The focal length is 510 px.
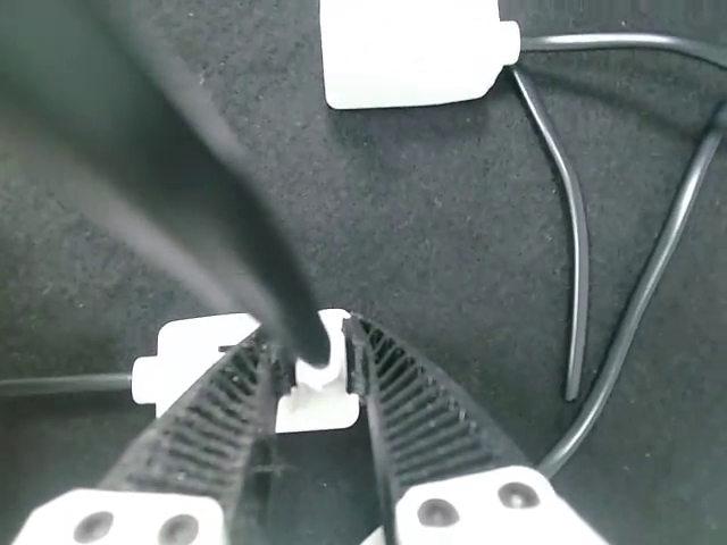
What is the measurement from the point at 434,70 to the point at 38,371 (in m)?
0.134

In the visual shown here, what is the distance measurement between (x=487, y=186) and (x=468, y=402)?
7.6 cm

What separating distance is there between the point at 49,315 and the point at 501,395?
0.127 m

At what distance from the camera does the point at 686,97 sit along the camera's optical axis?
15.8 cm

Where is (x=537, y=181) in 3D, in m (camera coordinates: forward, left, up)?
(0.153, -0.053, 0.025)

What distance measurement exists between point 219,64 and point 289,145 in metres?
0.031

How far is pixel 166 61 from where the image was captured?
5.91 inches

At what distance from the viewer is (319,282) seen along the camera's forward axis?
0.481 feet

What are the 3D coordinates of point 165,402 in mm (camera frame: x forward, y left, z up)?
(127, 47, -34)

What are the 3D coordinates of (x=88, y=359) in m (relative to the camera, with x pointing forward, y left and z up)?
(0.141, 0.073, -0.026)

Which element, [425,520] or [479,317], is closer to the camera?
[425,520]

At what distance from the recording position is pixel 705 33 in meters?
0.160

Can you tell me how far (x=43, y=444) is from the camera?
139 mm

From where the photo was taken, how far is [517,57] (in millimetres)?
156

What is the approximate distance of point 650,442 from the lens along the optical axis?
0.147m

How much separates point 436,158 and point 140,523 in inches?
4.63

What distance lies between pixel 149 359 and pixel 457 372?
8.4 centimetres

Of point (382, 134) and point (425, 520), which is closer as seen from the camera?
point (425, 520)

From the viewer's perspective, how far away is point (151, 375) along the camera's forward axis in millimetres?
131

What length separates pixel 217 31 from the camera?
152 millimetres

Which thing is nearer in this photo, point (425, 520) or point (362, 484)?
point (425, 520)
